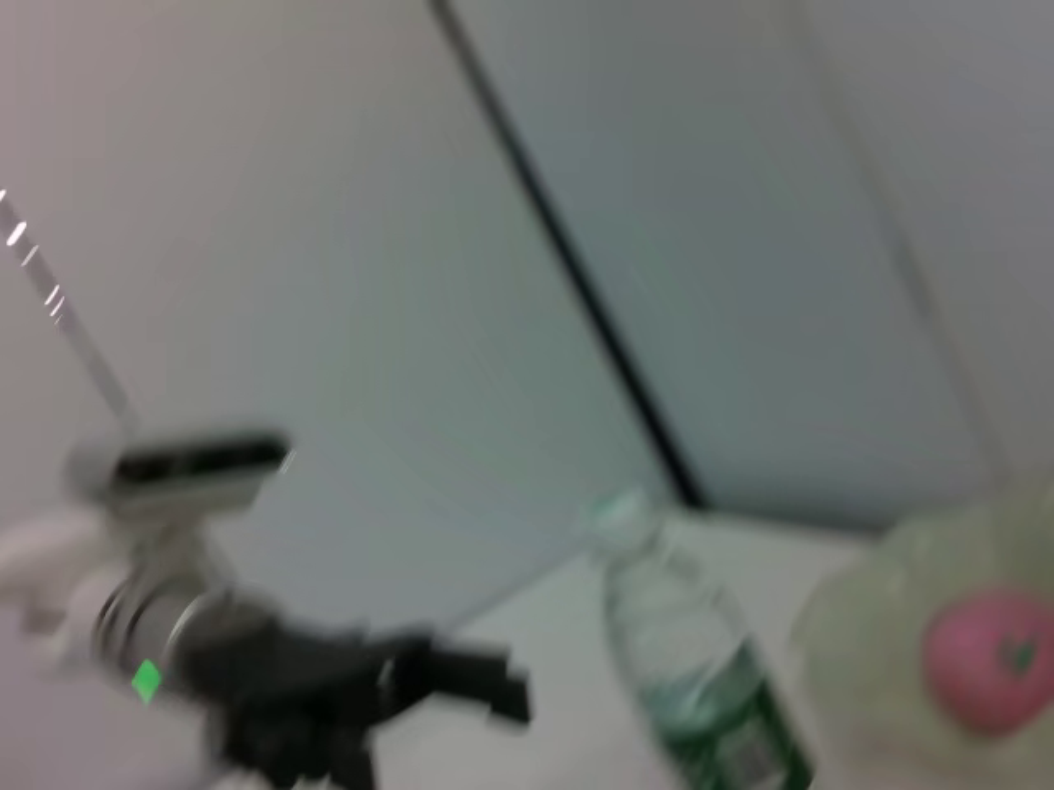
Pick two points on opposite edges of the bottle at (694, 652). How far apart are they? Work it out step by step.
Real span ≈ 5.8 cm
Opposite edges: (625, 687), (746, 627)
Span in pixels = sqrt((746 - 625)^2 + (687 - 627)^2) = 135 px
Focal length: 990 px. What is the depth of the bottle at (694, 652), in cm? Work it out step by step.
Distance = focal length * real span / span in pixels = 990 * 5.8 / 135 = 42.5 cm
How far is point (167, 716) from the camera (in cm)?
79.7
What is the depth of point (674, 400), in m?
0.891
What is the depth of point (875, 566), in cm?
55.3
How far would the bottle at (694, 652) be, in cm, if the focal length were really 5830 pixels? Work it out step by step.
Distance = focal length * real span / span in pixels = 5830 * 5.8 / 135 = 250.5 cm
